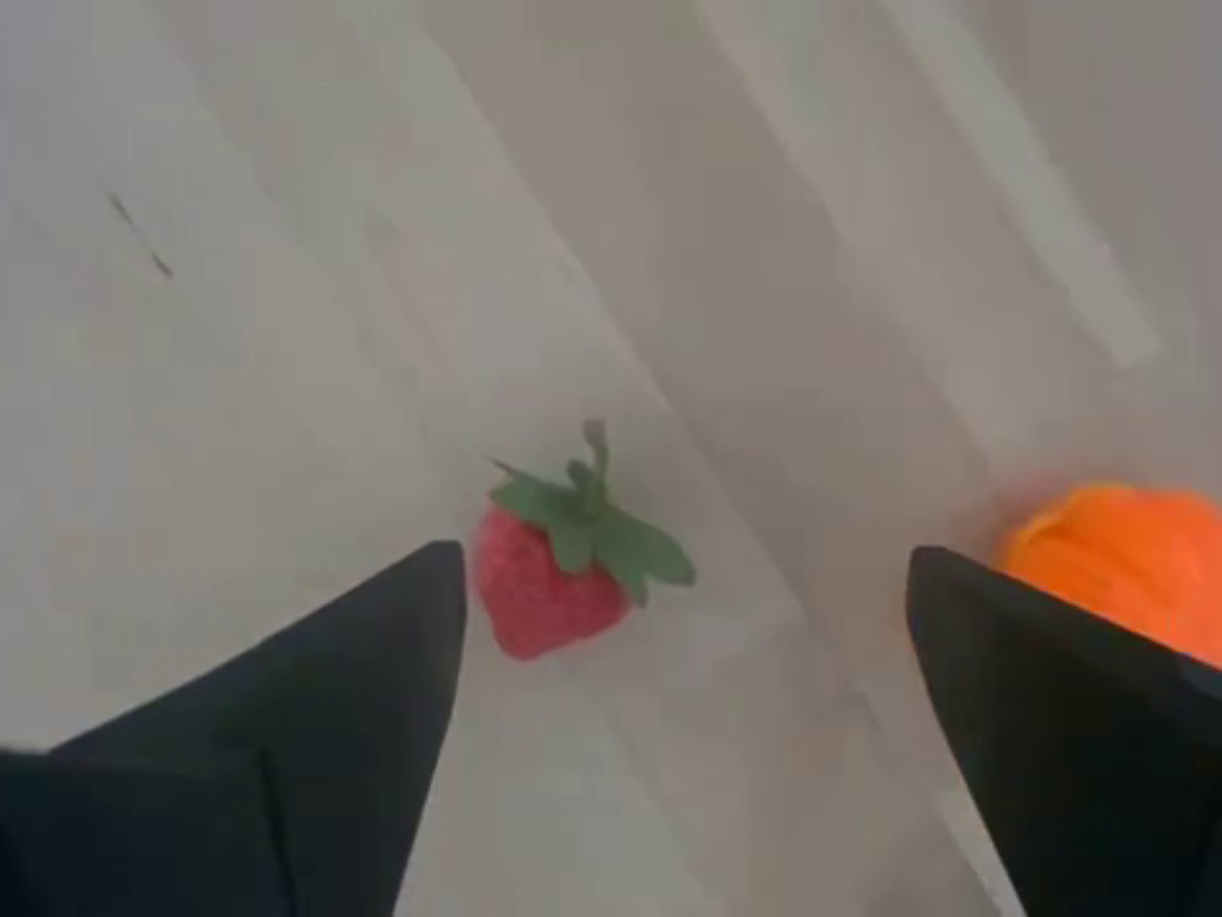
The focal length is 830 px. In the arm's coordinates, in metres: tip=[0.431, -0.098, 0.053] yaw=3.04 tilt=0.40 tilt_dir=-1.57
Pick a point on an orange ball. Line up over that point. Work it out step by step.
Orange ball: at (1157, 584)
Spot straight below the gripper: (683, 558)
Offset right in the picture ≈ 0.081 m
Offset up in the picture ≈ -0.003 m
Picture right, in the arm's axes = (cos(yaw), sin(yaw)) = (cos(3.04), sin(3.04)) = (-0.995, 0.101)
Picture up, in the arm's axes = (-sin(yaw), cos(yaw)) = (-0.101, -0.995)
Move = offset right × picture right + offset up × picture up = 0.081 × (-0.995, 0.101) + (-0.003) × (-0.101, -0.995) = (-0.080, 0.011) m
Target = tip + move = (0.431, -0.098) + (-0.080, 0.011) = (0.351, -0.087) m
Distance to move = √((-0.080)² + 0.011²) = 0.081 m
Lined up already (within 0.02 m)? 0.081 ≥ 0.02, so no
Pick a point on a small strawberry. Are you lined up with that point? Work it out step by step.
Small strawberry: at (551, 574)
Spot straight below the gripper: (683, 558)
Offset right in the picture ≈ -0.025 m
Offset up in the picture ≈ -0.003 m
Picture right, in the arm's axes = (cos(yaw), sin(yaw)) = (cos(3.04), sin(3.04)) = (-0.995, 0.101)
Picture up, in the arm's axes = (-sin(yaw), cos(yaw)) = (-0.101, -0.995)
Move = offset right × picture right + offset up × picture up = -0.025 × (-0.995, 0.101) + (-0.003) × (-0.101, -0.995) = (0.025, 0.000) m
Target = tip + move = (0.431, -0.098) + (0.025, 0.000) = (0.456, -0.098) m
Distance to move = √(0.025² + 0.000²) = 0.025 m
Lined up (within 0.02 m)? 0.025 ≥ 0.02, so no
